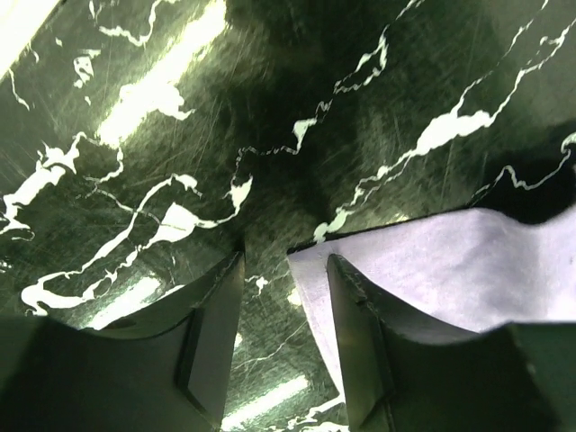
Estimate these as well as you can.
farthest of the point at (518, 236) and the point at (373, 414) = point at (518, 236)
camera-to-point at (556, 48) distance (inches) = 4.5
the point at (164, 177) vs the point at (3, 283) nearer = point at (164, 177)
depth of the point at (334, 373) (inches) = 7.5
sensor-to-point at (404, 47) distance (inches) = 4.4
